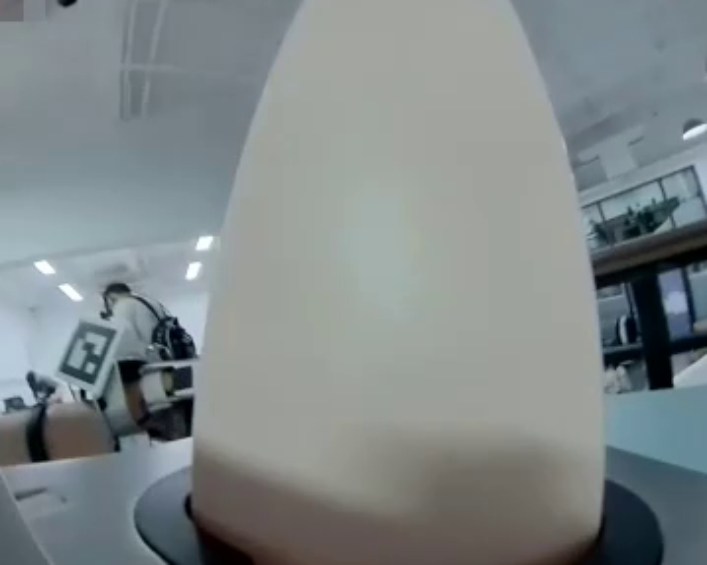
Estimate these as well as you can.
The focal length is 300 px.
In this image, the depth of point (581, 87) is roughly three hundred five centimetres.
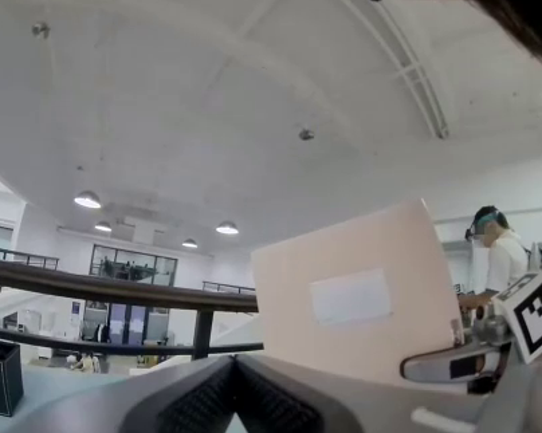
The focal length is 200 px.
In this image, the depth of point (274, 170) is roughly four hundred sixteen centimetres.
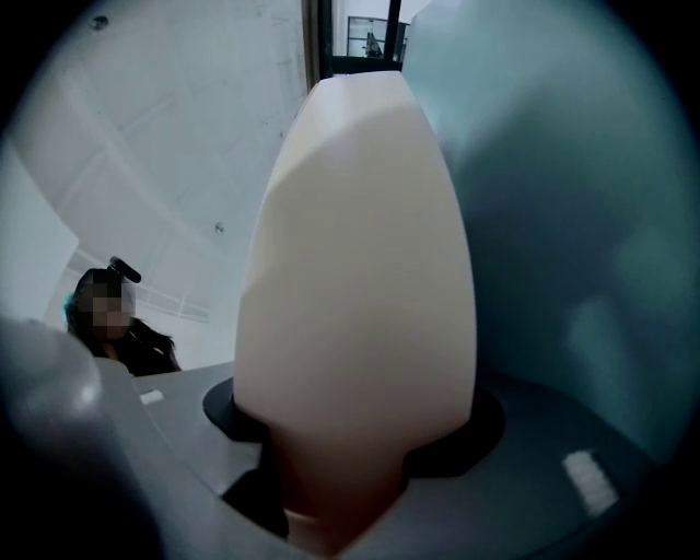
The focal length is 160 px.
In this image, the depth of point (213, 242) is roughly two hundred thirty-eight centimetres.
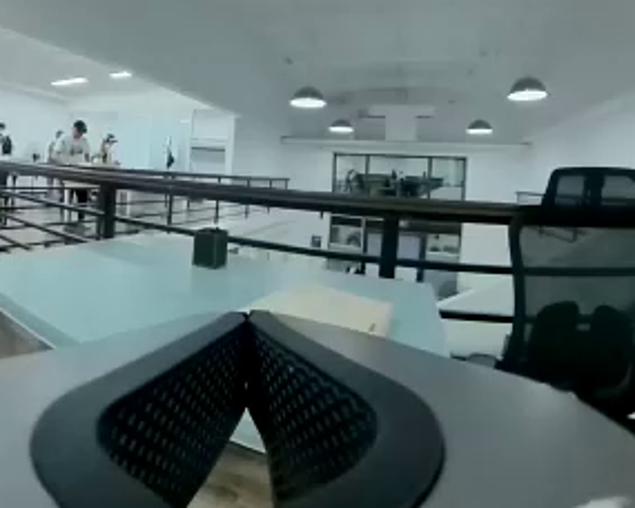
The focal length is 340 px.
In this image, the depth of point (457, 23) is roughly three hundred seventy centimetres.
